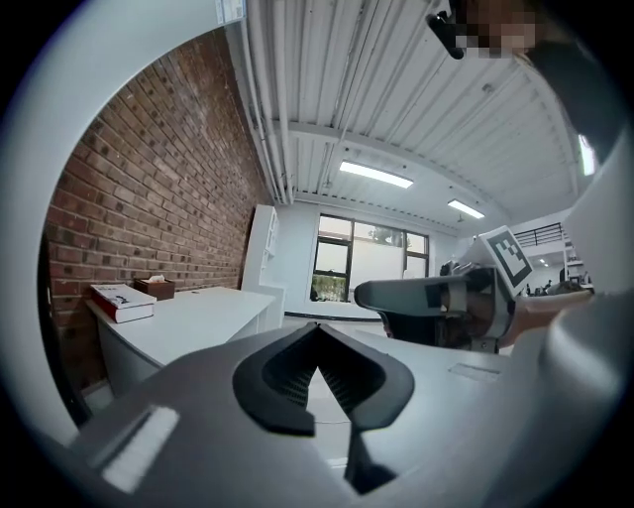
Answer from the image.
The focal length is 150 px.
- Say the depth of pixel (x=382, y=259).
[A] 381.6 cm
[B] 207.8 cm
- A
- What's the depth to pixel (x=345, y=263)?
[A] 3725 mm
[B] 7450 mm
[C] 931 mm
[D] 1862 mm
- A
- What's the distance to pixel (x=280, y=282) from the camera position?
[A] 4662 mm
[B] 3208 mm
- B
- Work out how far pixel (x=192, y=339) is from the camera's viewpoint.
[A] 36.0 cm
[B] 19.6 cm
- A
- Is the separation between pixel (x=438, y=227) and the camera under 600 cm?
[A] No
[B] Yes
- B
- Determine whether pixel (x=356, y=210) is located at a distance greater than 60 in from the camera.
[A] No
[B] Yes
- B
